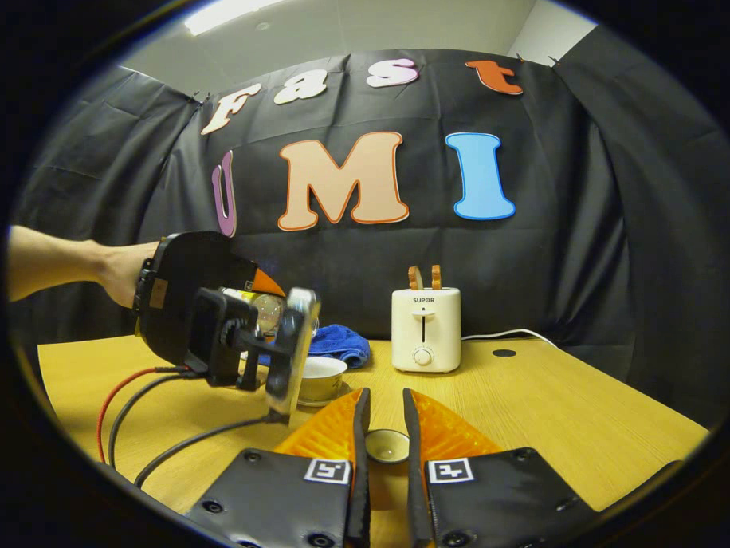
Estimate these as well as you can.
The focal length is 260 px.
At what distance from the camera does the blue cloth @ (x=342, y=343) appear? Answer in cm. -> 50.8
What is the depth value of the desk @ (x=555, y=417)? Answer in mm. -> 193
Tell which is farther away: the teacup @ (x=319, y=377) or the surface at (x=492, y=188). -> surface at (x=492, y=188)
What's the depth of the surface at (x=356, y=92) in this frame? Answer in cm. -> 68.5
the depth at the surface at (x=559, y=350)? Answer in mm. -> 432
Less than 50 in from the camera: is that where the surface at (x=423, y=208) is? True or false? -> True
